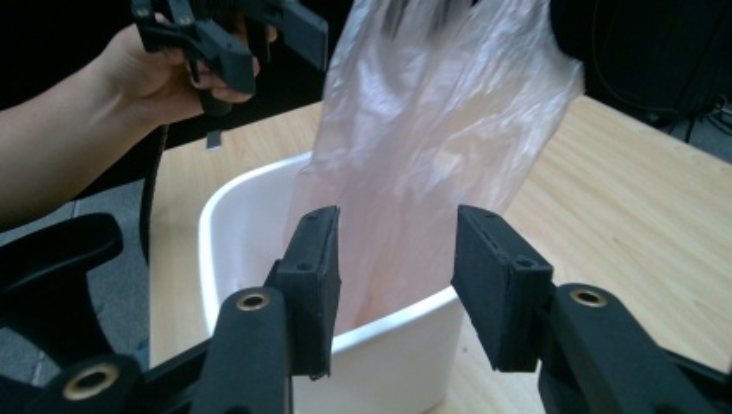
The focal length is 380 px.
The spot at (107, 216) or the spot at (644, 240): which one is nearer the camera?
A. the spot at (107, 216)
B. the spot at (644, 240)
B. the spot at (644, 240)
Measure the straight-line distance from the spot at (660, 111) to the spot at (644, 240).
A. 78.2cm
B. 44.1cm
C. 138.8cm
C. 138.8cm
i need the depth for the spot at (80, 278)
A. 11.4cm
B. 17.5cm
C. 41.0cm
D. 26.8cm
C. 41.0cm
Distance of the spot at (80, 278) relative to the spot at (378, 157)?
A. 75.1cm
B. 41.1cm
B. 41.1cm
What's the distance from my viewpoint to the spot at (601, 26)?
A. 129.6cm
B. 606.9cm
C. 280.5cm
A. 129.6cm
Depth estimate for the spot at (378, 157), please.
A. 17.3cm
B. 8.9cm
A. 17.3cm
